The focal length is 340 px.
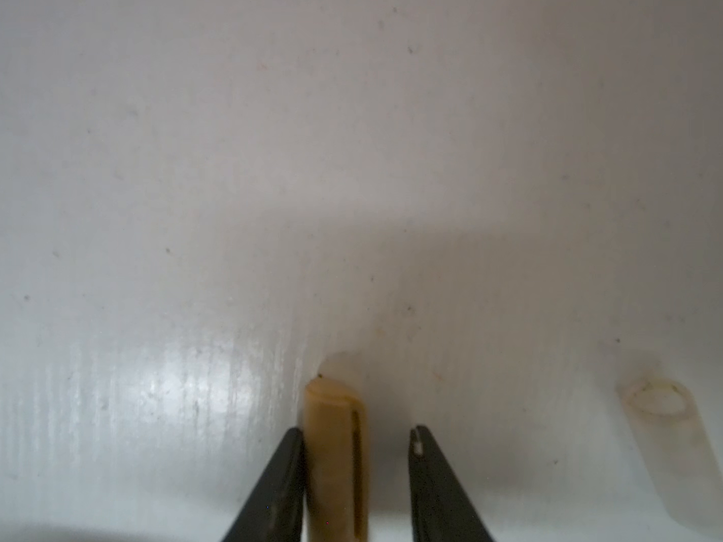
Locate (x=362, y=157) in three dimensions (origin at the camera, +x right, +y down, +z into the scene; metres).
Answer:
(0.000, -0.027, 0.086)

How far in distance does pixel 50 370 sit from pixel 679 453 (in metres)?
0.18

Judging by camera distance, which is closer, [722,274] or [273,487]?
[273,487]

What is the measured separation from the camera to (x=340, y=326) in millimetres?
94

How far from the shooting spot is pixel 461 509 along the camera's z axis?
2.69 inches

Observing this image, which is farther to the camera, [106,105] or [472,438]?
[472,438]

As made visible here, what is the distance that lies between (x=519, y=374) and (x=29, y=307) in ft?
0.43

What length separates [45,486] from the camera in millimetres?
95

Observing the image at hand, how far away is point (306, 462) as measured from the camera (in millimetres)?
95

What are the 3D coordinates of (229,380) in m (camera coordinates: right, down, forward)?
(-0.036, 0.028, 0.094)

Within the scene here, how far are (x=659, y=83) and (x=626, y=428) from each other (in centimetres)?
9.0

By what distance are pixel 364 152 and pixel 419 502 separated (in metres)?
0.08

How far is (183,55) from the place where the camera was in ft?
0.26

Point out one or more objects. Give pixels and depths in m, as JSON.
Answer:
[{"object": "tan pen cap", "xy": [333, 462], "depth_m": 0.093}]

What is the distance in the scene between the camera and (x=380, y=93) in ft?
0.28

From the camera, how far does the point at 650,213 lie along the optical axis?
0.303 feet

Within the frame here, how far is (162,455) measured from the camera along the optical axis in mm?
96
